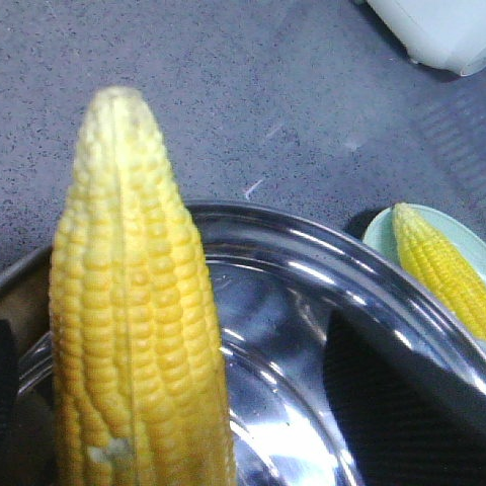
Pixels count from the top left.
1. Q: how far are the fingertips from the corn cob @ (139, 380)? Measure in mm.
13 millimeters
